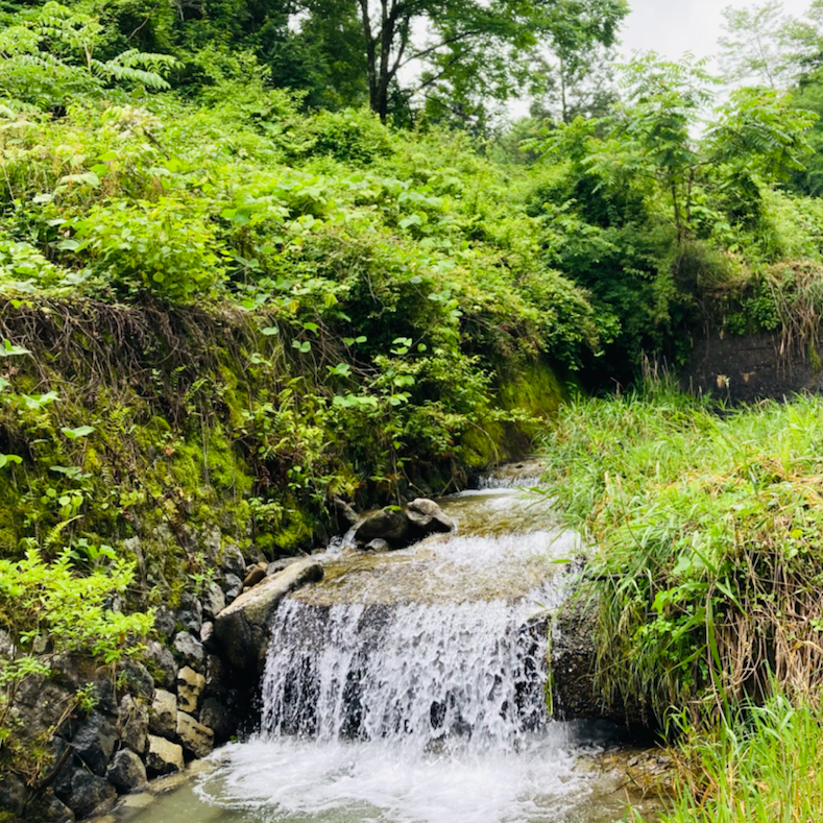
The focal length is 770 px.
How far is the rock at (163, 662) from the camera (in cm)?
464.1
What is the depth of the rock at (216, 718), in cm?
480.1
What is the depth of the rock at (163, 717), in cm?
446.5
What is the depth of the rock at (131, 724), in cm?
422.3
